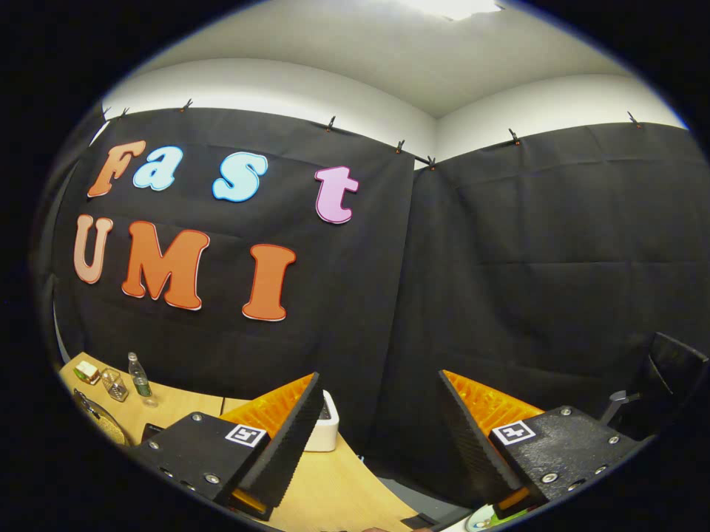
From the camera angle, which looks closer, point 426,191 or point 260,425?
point 260,425

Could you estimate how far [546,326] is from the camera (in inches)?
19.69

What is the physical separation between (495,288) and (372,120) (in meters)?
1.879

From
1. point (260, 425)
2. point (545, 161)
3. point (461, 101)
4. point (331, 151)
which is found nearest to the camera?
point (260, 425)

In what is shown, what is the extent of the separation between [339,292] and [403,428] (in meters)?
0.773

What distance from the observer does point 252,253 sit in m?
0.806

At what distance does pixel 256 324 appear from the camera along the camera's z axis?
78.5 centimetres

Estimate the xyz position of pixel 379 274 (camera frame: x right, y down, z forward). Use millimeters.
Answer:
(108, 42, 1028)

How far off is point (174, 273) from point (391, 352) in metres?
1.008

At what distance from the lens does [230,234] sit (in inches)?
30.51

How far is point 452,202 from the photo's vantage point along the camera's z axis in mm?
977

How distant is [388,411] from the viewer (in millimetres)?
924

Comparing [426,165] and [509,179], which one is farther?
[426,165]

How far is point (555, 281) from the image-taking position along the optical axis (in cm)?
50.9

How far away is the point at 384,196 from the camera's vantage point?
1081 mm

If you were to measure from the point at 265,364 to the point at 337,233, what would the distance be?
65.6 cm

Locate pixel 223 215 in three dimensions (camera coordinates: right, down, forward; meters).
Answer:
(-0.492, -0.214, 0.765)

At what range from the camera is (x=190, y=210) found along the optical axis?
0.701m

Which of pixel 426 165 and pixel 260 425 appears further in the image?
pixel 426 165

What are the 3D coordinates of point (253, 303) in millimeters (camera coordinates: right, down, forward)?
(-371, 150, 791)

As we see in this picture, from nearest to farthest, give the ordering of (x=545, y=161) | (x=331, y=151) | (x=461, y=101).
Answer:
1. (x=545, y=161)
2. (x=331, y=151)
3. (x=461, y=101)

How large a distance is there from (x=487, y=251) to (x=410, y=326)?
1.628 ft

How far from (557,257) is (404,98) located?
2365 millimetres
